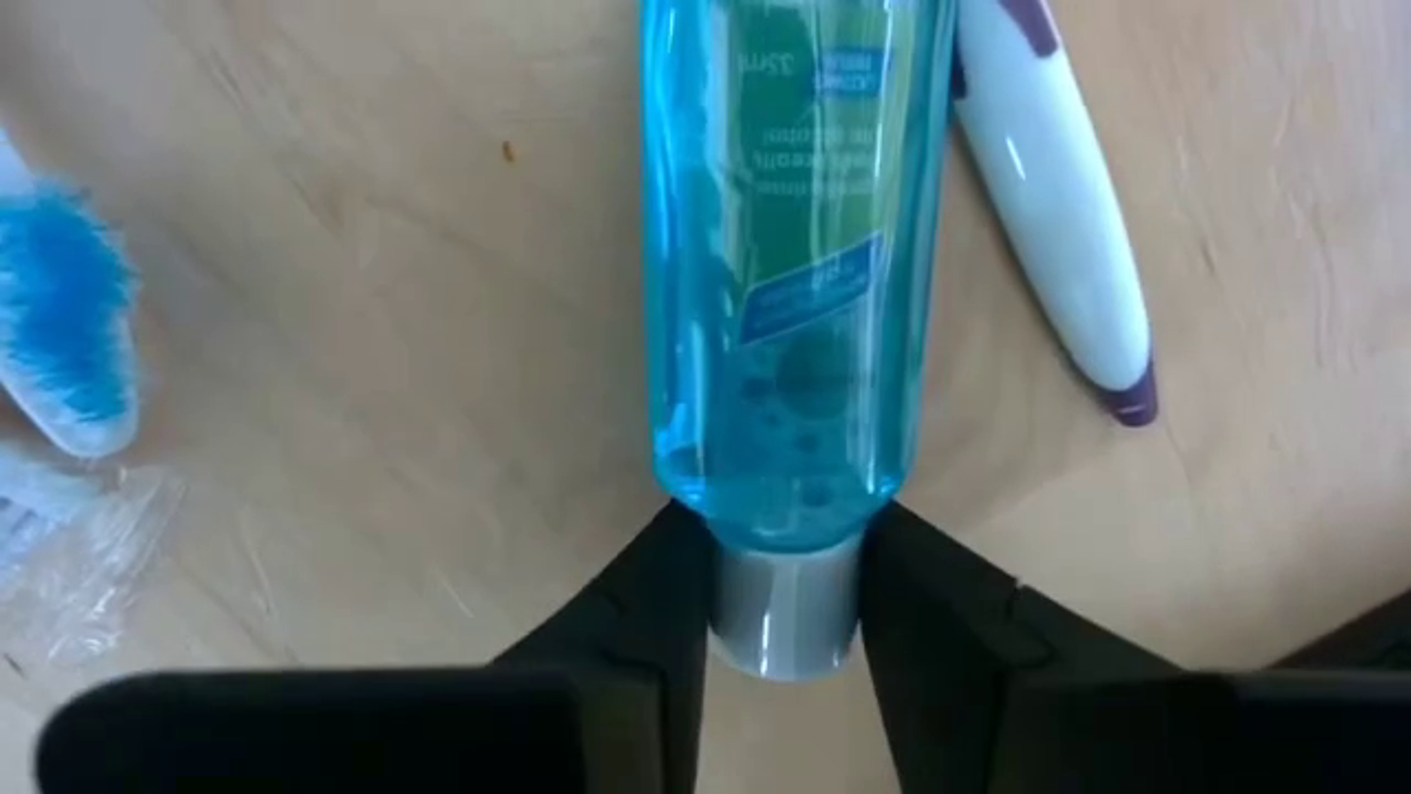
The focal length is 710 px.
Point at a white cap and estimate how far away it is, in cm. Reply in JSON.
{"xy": [785, 594], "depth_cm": 8.4}
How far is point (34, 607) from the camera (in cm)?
9.7
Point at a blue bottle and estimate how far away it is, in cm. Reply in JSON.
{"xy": [796, 87], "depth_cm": 6.7}
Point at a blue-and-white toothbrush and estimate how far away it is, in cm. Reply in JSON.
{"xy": [67, 274], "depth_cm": 7.3}
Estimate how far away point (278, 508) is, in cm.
9.8
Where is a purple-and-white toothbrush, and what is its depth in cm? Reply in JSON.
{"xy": [1021, 109], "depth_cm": 8.8}
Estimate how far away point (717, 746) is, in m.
0.12
